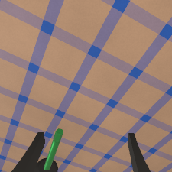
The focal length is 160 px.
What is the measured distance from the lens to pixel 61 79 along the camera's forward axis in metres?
0.109

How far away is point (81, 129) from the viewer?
0.136 metres

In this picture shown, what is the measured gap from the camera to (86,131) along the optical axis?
137 millimetres

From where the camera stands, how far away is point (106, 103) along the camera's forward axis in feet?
0.383

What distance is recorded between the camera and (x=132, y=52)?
92 millimetres

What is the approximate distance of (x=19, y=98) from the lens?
0.406 ft

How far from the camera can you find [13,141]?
6.12 inches

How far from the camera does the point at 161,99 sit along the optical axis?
0.109 metres

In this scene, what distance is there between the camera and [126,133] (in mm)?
133
